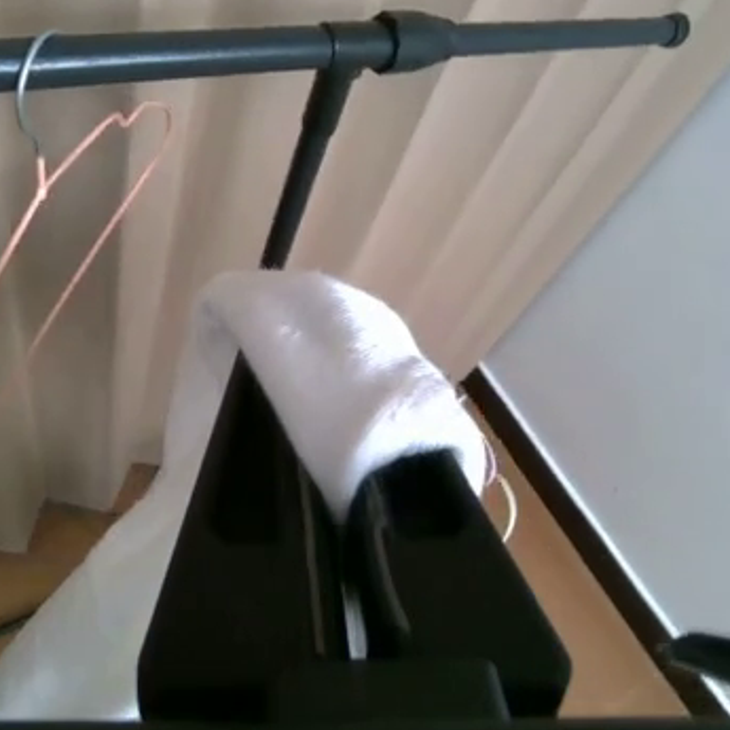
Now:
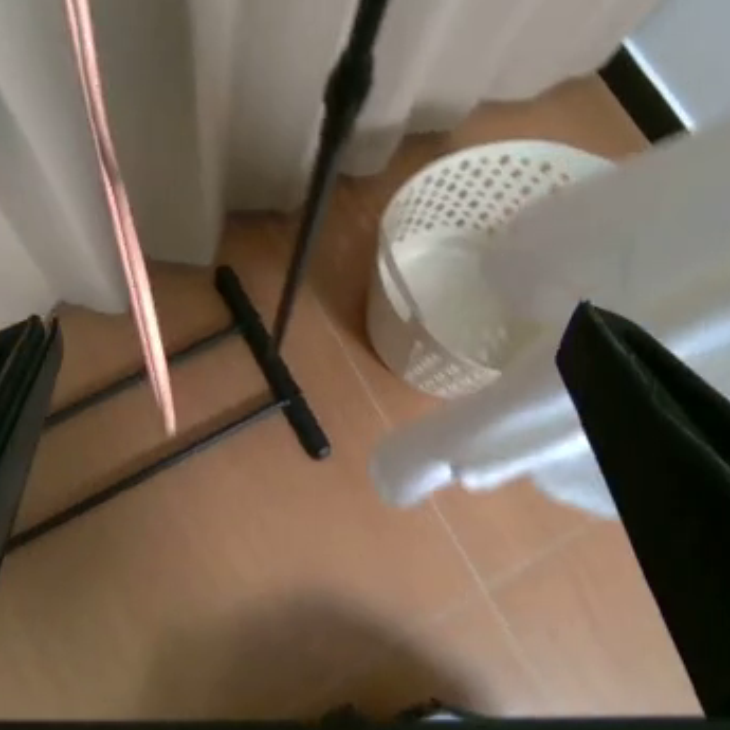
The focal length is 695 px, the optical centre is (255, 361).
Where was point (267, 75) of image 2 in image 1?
[176, 362]
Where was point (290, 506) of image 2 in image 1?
out of view
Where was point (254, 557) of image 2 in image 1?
out of view
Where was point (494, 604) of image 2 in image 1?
out of view
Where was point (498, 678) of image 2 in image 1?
out of view
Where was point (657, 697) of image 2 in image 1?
out of view
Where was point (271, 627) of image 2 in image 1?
out of view
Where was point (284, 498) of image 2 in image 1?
out of view
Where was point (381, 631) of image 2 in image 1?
out of view
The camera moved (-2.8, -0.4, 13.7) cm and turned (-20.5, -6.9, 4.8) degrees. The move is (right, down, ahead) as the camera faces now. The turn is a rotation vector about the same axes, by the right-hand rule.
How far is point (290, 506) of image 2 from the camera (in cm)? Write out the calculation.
Match in image 1: out of view, so can't triangulate
Estimated depth ≈ 120.4 cm
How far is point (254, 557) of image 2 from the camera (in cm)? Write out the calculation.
Match in image 1: out of view, so can't triangulate
Estimated depth ≈ 117.4 cm
